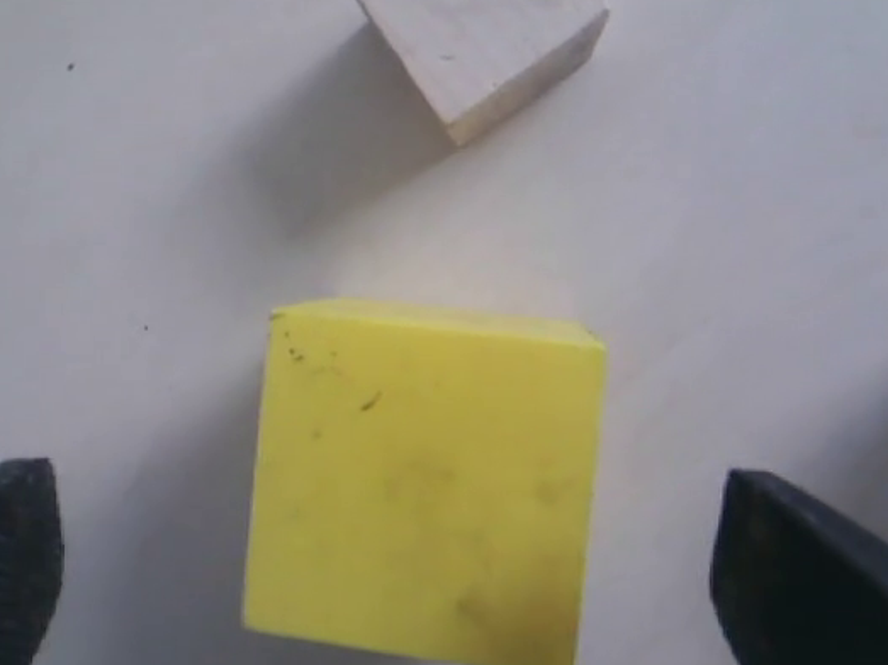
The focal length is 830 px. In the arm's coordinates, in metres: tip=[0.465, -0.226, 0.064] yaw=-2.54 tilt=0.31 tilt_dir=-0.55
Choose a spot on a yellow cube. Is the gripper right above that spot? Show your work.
Yellow cube: at (428, 455)
Going straight down, the gripper lands at: (417, 476)
Gap right in the image ≈ 0.001 m
Gap up in the image ≈ 0.004 m
Image right, in the arm's axes = (cos(yaw), sin(yaw)) = (cos(-2.54), sin(-2.54)) = (-0.824, -0.566)
Image up, in the arm's axes = (-sin(yaw), cos(yaw)) = (0.566, -0.824)
Move = gap right · image right + gap up · image up = 0.001 · (-0.824, -0.566) + 0.004 · (0.566, -0.824) = (0.001, -0.004) m
Goal = tip + move = (0.465, -0.226) + (0.001, -0.004) = (0.466, -0.230) m
Length of the move = √(0.001² + (-0.004)²) = 0.004 m
Lined up (within 0.02 m)? 0.004 < 0.02, so yes
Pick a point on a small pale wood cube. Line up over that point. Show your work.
Small pale wood cube: at (488, 17)
Going straight down, the gripper lands at: (417, 476)
Gap right in the image ≈ 0.011 m
Gap up in the image ≈ 0.083 m
Image right, in the arm's axes = (cos(yaw), sin(yaw)) = (cos(-2.54), sin(-2.54)) = (-0.824, -0.566)
Image up, in the arm's axes = (-sin(yaw), cos(yaw)) = (0.566, -0.824)
Move = gap right · image right + gap up · image up = 0.011 · (-0.824, -0.566) + 0.083 · (0.566, -0.824) = (0.038, -0.075) m
Goal = tip + move = (0.465, -0.226) + (0.038, -0.075) = (0.503, -0.301) m
Length of the move = √(0.038² + (-0.075)²) = 0.084 m
Lined up already (within 0.02 m)? 0.084 ≥ 0.02, so no
